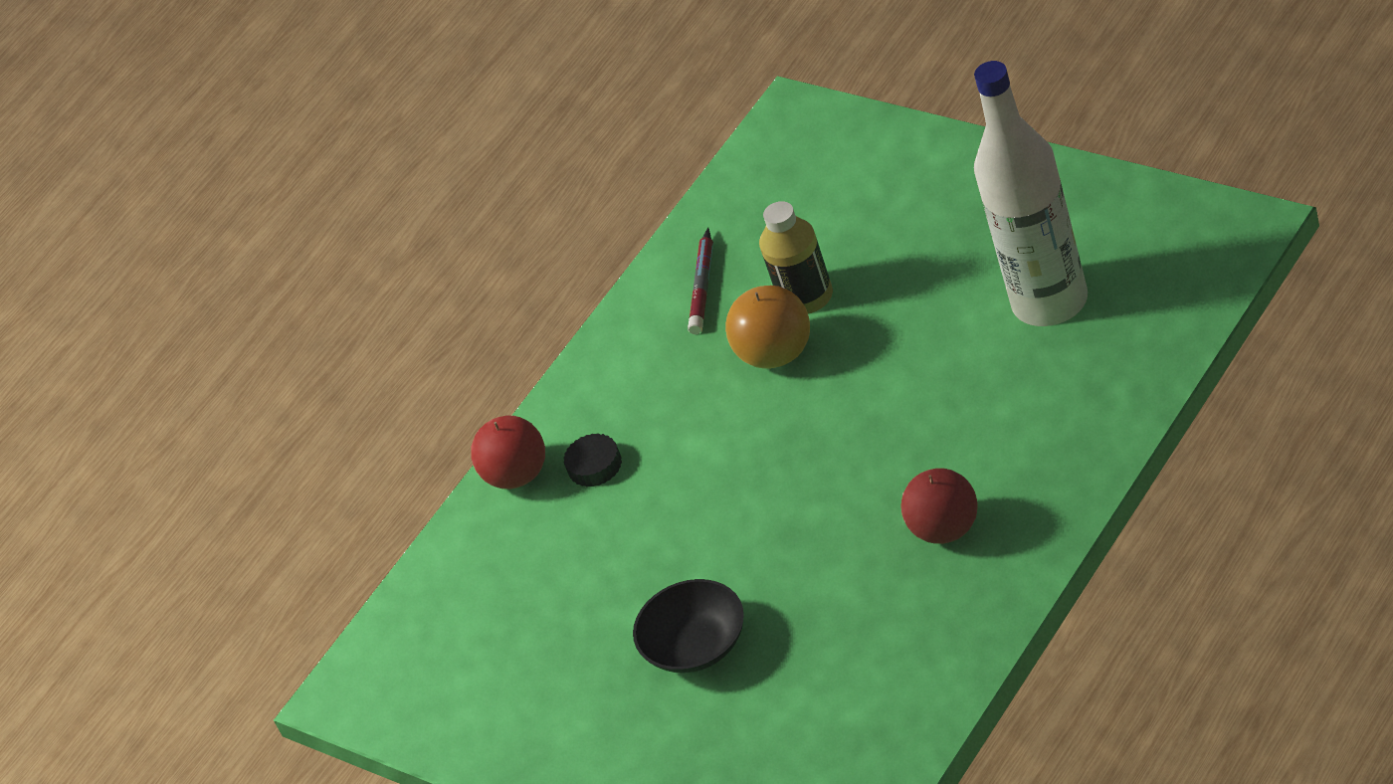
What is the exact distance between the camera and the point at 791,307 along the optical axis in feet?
11.07

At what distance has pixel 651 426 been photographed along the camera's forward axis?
11.173 ft

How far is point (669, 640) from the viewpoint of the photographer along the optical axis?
3207mm

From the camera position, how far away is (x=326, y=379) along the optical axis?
4754mm

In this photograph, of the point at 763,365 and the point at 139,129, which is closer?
the point at 763,365

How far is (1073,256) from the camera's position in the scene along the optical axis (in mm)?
3322

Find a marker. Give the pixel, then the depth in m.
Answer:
[700,284], 3.503 m

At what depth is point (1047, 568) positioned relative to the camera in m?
3.15

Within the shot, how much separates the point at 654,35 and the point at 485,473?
1820 mm

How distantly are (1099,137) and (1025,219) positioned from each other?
1.46 metres

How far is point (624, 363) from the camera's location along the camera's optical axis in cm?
347.4

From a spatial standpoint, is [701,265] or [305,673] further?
[305,673]

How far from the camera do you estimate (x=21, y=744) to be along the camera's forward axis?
174.65 inches

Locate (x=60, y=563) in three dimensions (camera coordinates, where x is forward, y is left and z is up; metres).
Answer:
(4.642, 0.851, -0.229)

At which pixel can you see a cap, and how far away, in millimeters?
(592, 460), 3370 millimeters

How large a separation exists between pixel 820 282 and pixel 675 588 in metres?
0.39

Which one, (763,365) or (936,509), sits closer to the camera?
(936,509)

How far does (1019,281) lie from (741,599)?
16.27 inches

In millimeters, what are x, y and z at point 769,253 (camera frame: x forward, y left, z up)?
(3405, -72, 136)
